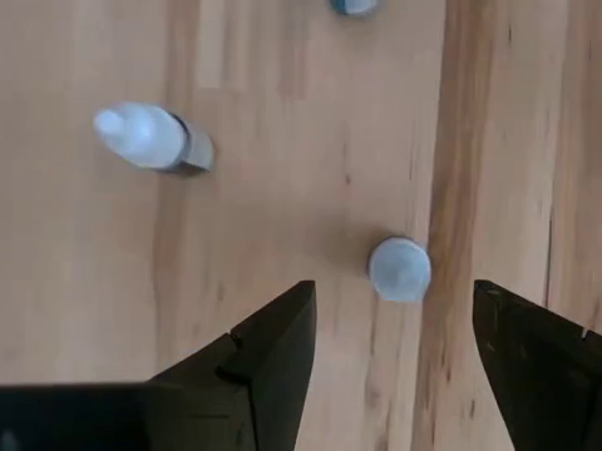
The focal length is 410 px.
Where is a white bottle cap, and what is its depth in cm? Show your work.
Pixel: (399, 264)
Endpoints: (400, 237), (400, 301)
Size in pixels = 301 - 237 = 64 px
Physical size ~ 1.9 cm
Distance = focal length * physical size / size in pixels = 410 * 1.9 / 64 = 12.2 cm
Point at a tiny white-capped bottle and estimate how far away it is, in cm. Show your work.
Pixel: (146, 133)
Endpoints: (150, 167), (158, 107)
Size in pixels = sqrt((158 - 150)**2 + (167 - 107)**2) = 61 px
Physical size ~ 1.7 cm
Distance = focal length * physical size / size in pixels = 410 * 1.7 / 61 = 11.4 cm
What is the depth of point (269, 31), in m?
0.14
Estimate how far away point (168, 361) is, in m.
0.15
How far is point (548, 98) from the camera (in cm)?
14.7
